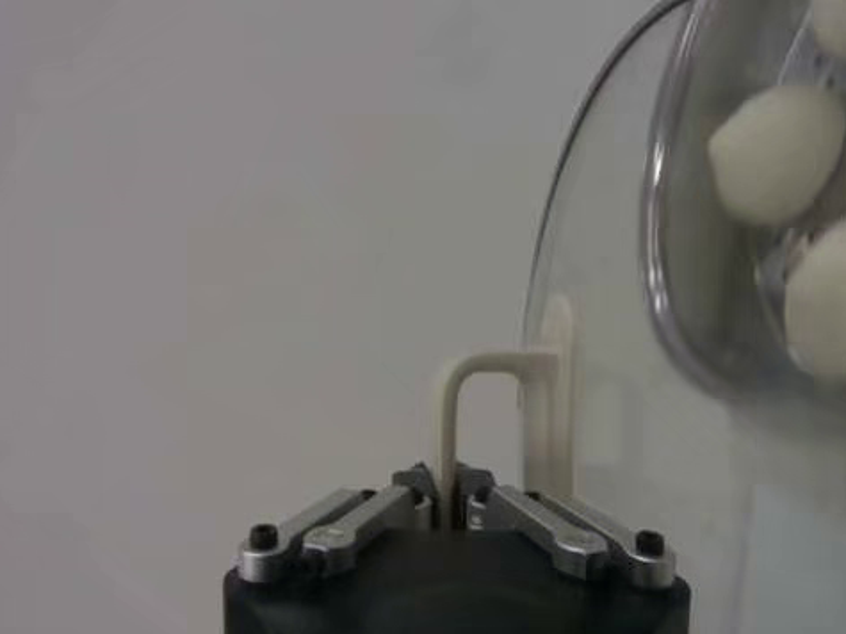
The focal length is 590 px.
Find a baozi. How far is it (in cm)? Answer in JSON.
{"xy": [775, 154], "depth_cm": 30.9}
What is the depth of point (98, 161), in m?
0.541
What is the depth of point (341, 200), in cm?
54.6
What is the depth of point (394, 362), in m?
0.543
